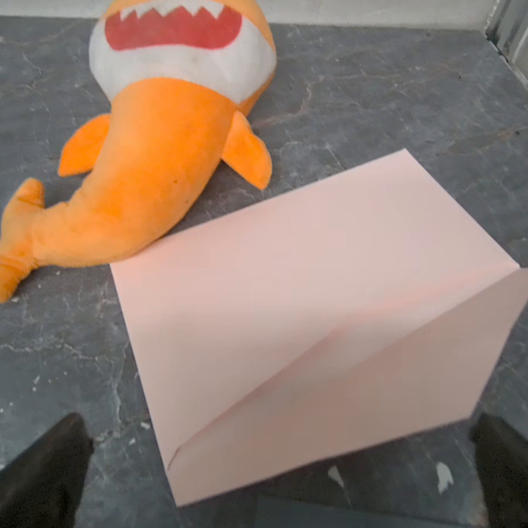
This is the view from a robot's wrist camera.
The width of the pink envelope is 142 mm.
The true length of the pink envelope, not its pixel size, is 221 mm.
The camera depth at the pink envelope is 210 mm.
